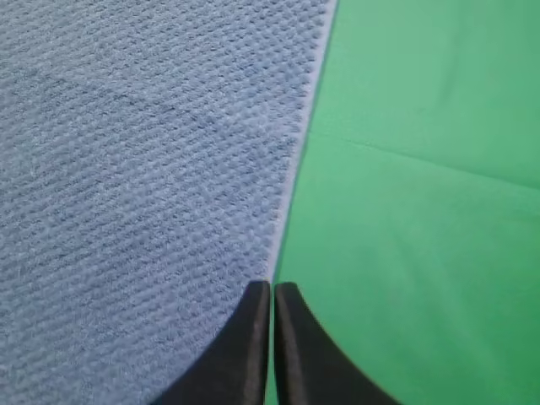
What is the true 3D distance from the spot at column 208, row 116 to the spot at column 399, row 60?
About 13.4 cm
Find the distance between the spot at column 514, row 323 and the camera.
About 32.7 cm
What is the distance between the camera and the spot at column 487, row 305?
About 32.9 cm
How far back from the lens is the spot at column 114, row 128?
About 32.3 cm
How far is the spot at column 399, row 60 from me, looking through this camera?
About 34.6 cm
